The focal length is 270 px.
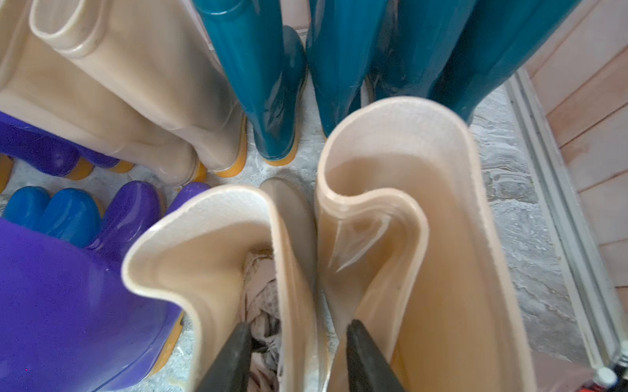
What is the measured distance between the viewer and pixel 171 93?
0.238 m

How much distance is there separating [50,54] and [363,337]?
286mm

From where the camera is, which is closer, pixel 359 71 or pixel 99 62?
pixel 99 62

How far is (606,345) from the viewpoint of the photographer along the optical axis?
0.319 meters

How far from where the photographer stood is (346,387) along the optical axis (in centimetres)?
9.5

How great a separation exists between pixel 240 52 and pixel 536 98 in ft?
1.585

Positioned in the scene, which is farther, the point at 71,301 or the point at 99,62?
the point at 71,301

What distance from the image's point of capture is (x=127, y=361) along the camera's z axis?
0.270 meters

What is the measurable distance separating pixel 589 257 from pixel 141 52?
54.5 cm

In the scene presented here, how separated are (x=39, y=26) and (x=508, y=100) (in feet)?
1.770

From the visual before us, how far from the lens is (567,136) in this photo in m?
0.402

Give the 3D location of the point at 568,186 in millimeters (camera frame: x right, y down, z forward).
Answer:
(357, -13, 392)

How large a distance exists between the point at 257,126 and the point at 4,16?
0.667ft

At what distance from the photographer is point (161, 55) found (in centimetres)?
22.3

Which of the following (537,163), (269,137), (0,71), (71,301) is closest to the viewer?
(0,71)

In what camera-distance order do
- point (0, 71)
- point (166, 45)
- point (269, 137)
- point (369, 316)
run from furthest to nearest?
1. point (269, 137)
2. point (166, 45)
3. point (0, 71)
4. point (369, 316)

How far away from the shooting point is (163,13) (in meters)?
0.228

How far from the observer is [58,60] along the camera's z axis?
7.77 inches

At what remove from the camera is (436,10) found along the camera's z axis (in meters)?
0.186

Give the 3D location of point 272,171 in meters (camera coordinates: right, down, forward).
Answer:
(-0.067, -0.036, 0.408)

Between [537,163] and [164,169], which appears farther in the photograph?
[537,163]

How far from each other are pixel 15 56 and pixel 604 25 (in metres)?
0.603

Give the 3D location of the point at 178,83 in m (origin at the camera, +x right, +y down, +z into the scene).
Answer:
(-0.131, -0.102, 0.246)
